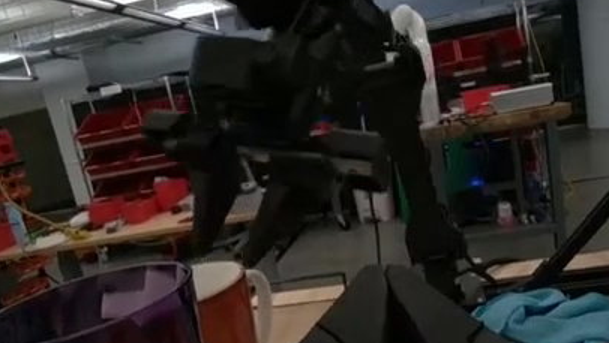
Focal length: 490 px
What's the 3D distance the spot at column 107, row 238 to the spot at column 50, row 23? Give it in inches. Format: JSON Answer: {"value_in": 138.4}
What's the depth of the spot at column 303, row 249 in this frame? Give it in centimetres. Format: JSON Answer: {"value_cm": 374.1}
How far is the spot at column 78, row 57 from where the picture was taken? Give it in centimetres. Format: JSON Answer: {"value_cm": 552.0}
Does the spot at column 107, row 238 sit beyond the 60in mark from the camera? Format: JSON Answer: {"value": true}
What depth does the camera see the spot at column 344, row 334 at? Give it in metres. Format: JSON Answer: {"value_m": 0.070}
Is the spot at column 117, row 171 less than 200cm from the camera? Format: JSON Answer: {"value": false}
